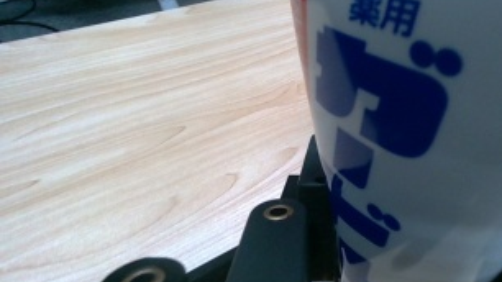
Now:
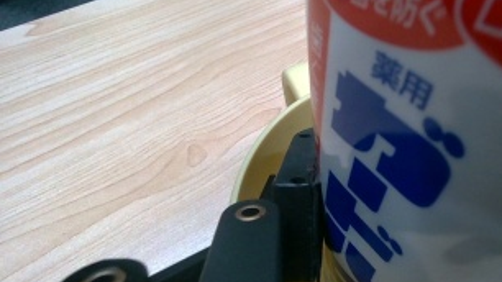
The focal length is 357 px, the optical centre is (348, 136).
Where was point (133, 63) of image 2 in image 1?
[256, 35]
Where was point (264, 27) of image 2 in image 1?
hidden
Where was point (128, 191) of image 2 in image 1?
[262, 102]
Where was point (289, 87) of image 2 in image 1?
hidden
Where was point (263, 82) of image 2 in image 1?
hidden
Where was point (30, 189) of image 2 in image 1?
[201, 95]
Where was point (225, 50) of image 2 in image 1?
hidden
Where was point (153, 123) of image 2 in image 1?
[273, 70]
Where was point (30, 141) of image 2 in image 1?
[197, 71]
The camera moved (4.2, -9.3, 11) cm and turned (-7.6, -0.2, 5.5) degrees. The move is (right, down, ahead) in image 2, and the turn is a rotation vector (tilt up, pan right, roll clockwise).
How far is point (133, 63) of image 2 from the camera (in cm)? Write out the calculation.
Match in image 1: (256, 35)
Lens distortion: small
Corrected for the turn = (256, 35) rotated by (7.6, 0.2, -5.5) degrees = (241, -8)
Disparity in x = 241 - 133 = 108 px
Pixels from centre = 241 - 348 = -107 px
Depth = (focal length * move right - pixels from centre * move ahead) / disparity = (357 * 4.2 - (-107) * 11) / 108 = (1499.4 - (-1177)) / 108 = 2676.4 / 108 = 24.8 cm
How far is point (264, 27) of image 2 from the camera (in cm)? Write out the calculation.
Match in image 1: hidden, so can't triangulate
Depth: about 27.0 cm
